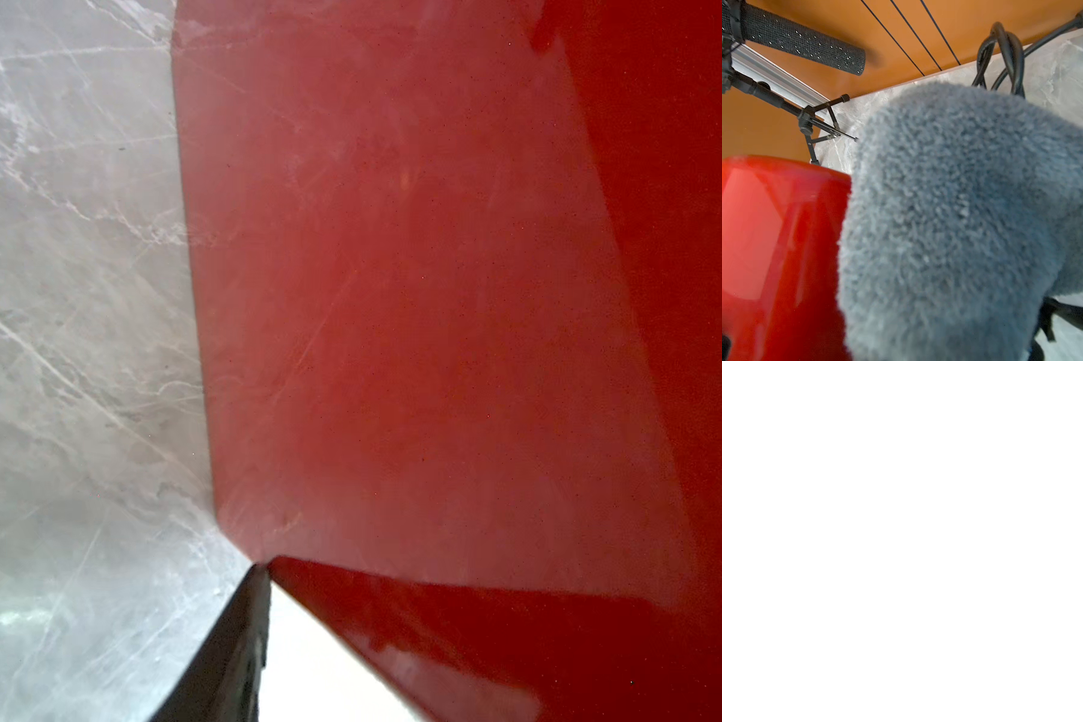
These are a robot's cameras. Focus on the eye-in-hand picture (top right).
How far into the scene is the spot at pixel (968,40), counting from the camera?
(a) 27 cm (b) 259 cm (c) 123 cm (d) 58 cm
(a)
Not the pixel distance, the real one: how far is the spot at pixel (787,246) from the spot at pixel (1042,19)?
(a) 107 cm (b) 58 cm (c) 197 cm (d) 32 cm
(d)
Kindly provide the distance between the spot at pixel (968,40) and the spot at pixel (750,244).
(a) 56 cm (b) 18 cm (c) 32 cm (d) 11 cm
(c)
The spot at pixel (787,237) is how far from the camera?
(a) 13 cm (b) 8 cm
(b)
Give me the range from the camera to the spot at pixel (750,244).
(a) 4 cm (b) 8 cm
(b)
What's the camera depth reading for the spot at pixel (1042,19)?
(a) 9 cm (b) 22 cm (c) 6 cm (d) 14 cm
(b)
